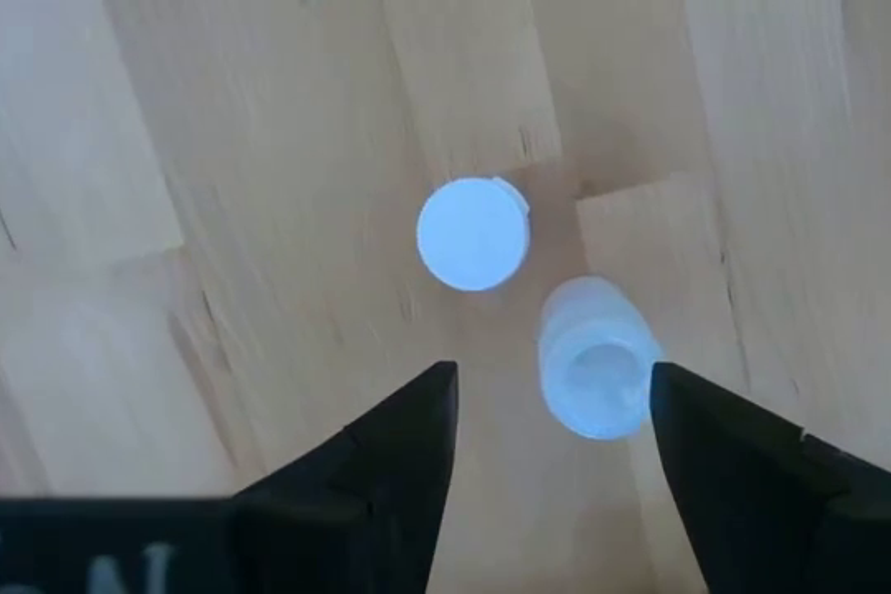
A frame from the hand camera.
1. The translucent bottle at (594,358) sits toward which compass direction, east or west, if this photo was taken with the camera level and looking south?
west
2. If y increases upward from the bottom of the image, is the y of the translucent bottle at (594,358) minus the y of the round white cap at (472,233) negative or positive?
negative
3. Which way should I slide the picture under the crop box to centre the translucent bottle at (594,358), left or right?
left
